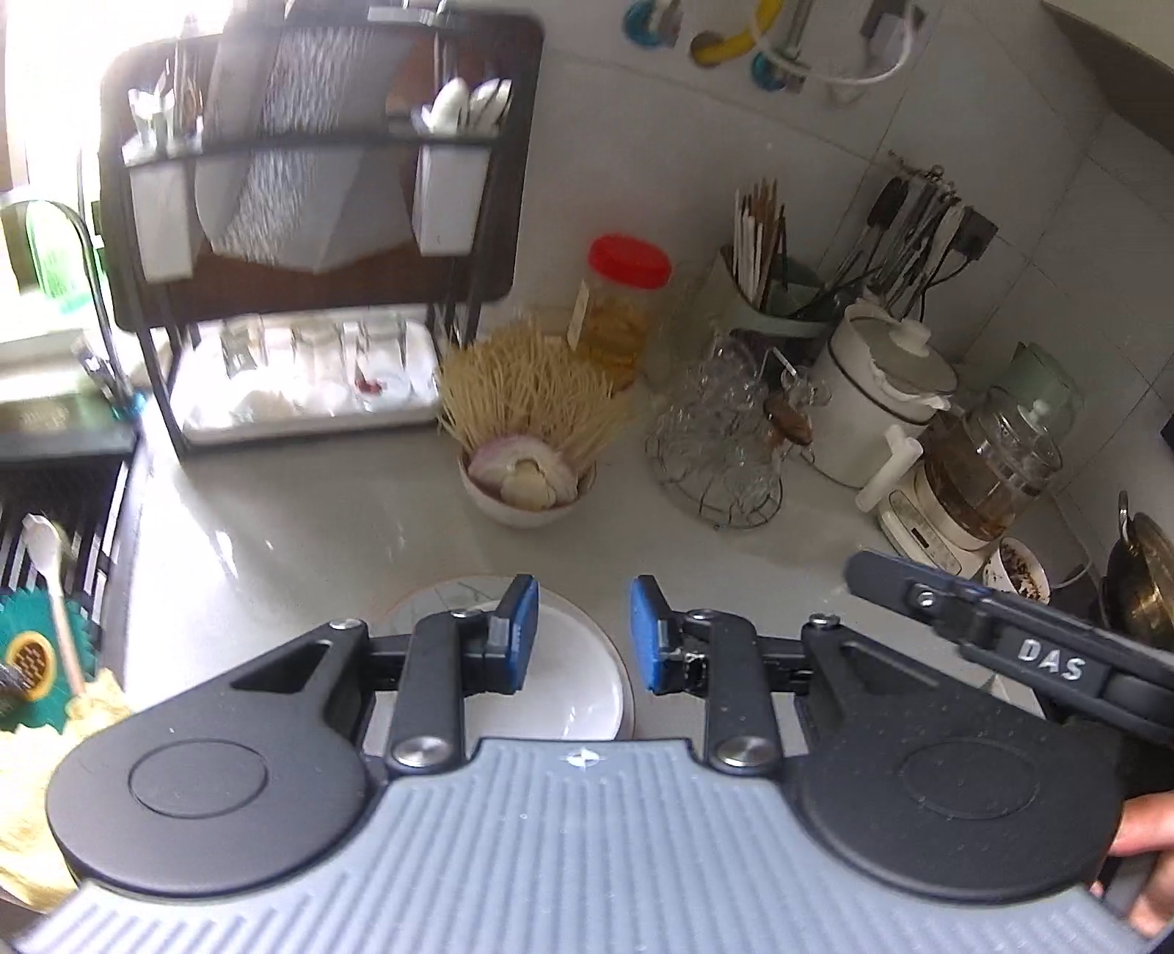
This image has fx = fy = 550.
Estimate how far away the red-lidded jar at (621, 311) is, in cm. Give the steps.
Real span ≈ 9.1 cm
Edges: (578, 297), (655, 322)
Span in the image = √((655 − 578)² + (322 − 297)²) = 81 px
Depth = focal length × real span / span in the image = 550 × 9.1 / 81 = 61.8 cm
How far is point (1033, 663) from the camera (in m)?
0.113
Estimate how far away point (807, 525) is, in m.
0.588
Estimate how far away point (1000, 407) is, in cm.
51.8
